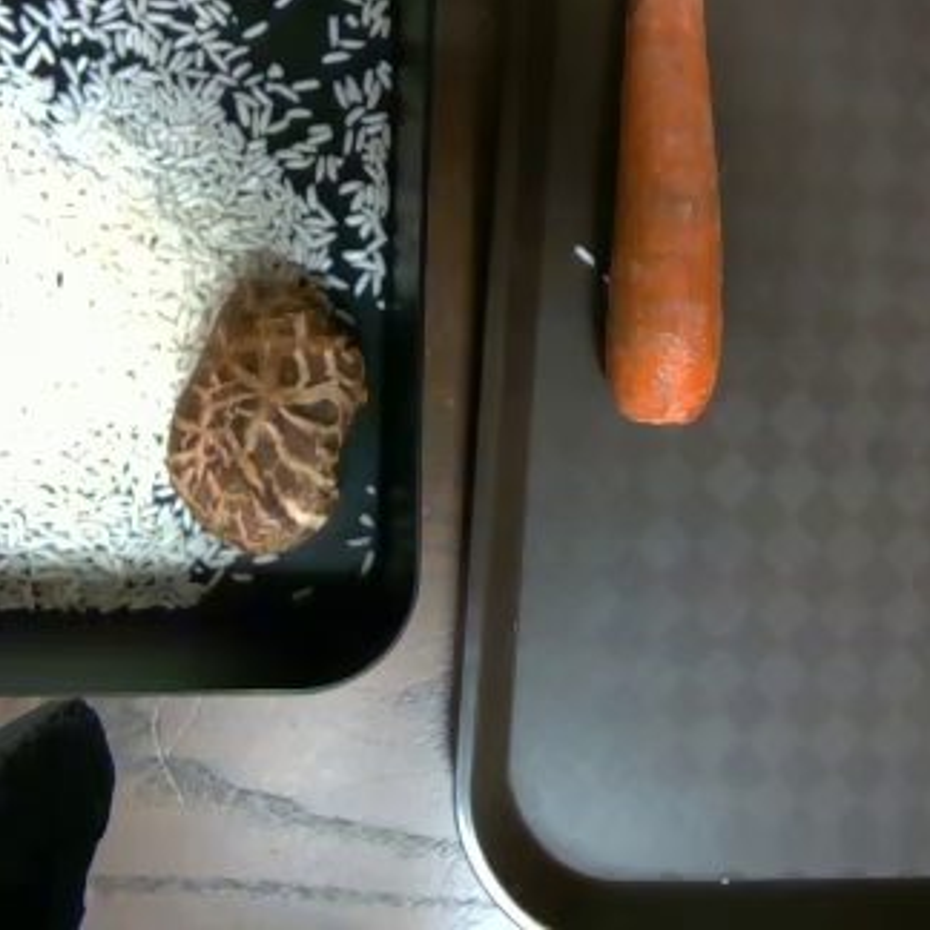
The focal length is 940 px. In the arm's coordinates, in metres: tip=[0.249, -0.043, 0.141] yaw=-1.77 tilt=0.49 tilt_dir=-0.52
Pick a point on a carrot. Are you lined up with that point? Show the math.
Carrot: pixel (664, 331)
Going straight down, the gripper lands at: (452, 548)
Offset right in the image ≈ 0.048 m
Offset up in the image ≈ 0.056 m
Image right, in the arm's axes = (cos(yaw), sin(yaw)) = (cos(-1.77), sin(-1.77)) = (-0.198, -0.980)
Image up, in the arm's axes = (-sin(yaw), cos(yaw)) = (0.980, -0.198)
Move = offset right · image right + offset up · image up = 0.048 · (-0.198, -0.980) + 0.056 · (0.980, -0.198) = (0.045, -0.058) m
Target = tip + move = (0.249, -0.043) + (0.045, -0.058) = (0.294, -0.101) m
Length of the move = √(0.045² + (-0.058)²) = 0.073 m
Lined up (within 0.02 m)? 0.073 ≥ 0.02, so no
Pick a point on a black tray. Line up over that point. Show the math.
Black tray: pixel (288, 630)
Going straight down, the gripper lands at: (452, 548)
Offset right in the image ≈ -0.041 m
Offset up in the image ≈ -0.019 m
Image right, in the arm's axes = (cos(yaw), sin(yaw)) = (cos(-1.77), sin(-1.77)) = (-0.198, -0.980)
Image up, in the arm's axes = (-sin(yaw), cos(yaw)) = (0.980, -0.198)
Move = offset right · image right + offset up · image up = -0.041 · (-0.198, -0.980) + (-0.019) · (0.980, -0.198) = (-0.011, 0.044) m
Target = tip + move = (0.249, -0.043) + (-0.011, 0.044) = (0.238, 0.001) m
Length of the move = √((-0.011)² + 0.044²) = 0.045 m
Lined up before the move (within 0.02 m)? 0.045 ≥ 0.02, so no
